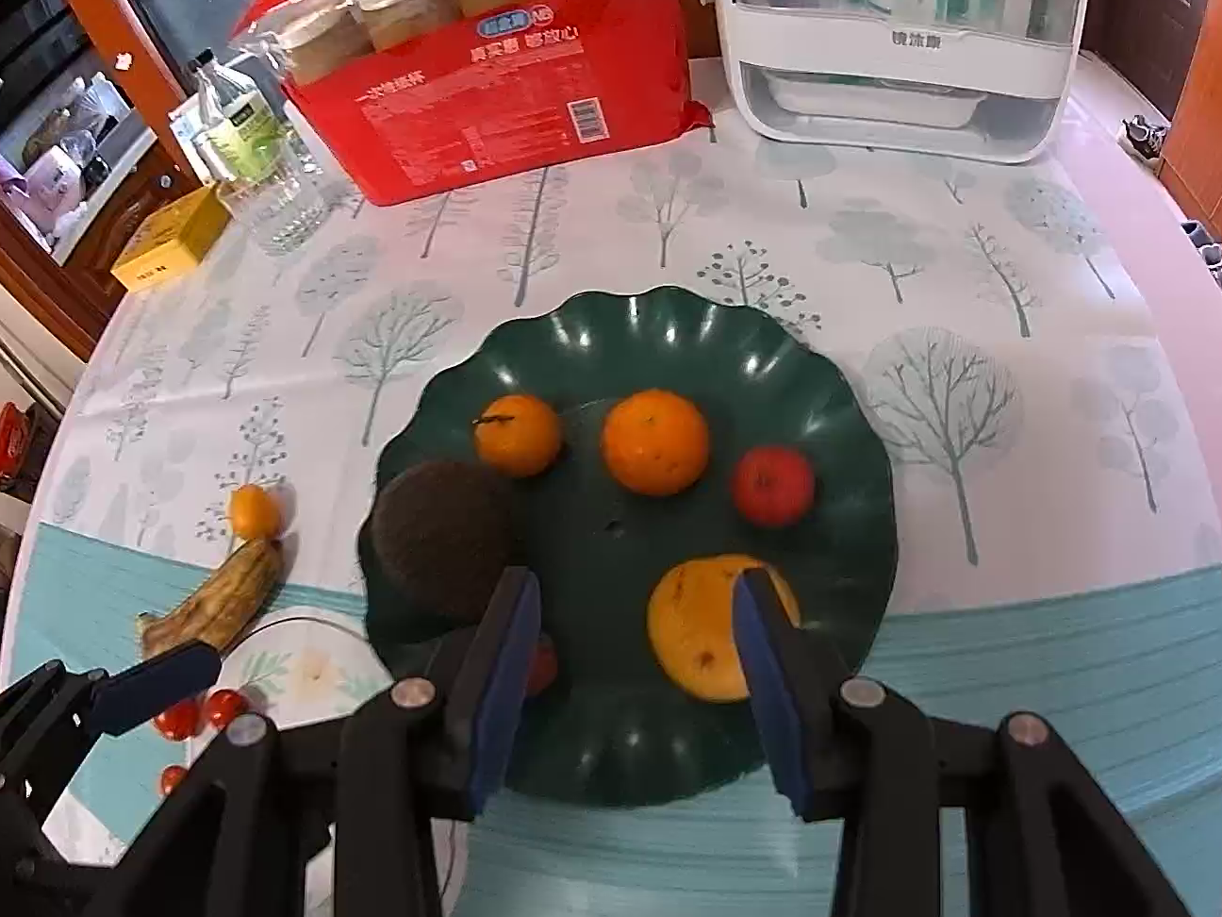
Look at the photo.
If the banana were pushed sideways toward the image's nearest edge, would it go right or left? left
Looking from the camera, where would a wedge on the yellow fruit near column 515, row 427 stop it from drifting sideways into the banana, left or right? left
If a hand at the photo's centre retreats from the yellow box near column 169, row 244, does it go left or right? right
